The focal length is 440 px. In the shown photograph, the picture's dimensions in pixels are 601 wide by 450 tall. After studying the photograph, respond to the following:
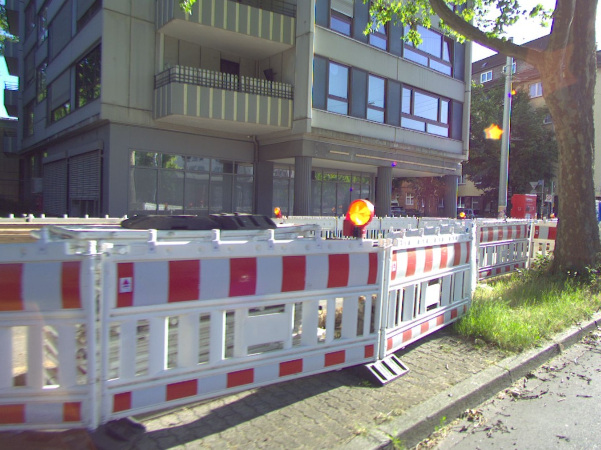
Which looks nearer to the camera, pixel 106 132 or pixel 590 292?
pixel 590 292

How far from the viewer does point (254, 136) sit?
1668 cm

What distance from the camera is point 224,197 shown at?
16.2 metres

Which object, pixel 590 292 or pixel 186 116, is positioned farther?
pixel 186 116

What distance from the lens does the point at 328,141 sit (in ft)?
51.3

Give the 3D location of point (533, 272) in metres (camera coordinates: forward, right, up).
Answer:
(7.91, 4.17, -0.82)

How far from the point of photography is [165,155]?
14.8 meters

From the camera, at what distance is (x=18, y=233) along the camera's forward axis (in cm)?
750

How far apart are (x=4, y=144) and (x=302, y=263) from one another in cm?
2455

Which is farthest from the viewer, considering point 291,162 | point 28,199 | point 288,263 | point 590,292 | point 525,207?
point 525,207

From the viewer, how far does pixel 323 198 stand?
19370 mm

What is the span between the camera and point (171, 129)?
14.8 meters

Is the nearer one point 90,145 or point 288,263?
point 288,263

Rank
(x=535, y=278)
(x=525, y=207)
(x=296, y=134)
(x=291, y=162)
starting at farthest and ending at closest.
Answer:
(x=525, y=207), (x=291, y=162), (x=296, y=134), (x=535, y=278)

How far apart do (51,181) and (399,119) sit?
1536cm

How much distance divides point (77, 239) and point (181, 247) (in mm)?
768

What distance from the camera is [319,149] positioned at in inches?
605

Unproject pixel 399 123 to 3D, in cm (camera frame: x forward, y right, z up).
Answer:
(1802, 409, 402)

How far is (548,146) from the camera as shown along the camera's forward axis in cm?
3784

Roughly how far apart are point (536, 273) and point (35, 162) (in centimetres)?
2404

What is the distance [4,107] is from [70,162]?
1540 cm

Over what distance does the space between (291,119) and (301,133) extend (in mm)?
598

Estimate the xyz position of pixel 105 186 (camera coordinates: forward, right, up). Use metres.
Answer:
(13.83, -6.11, 1.16)
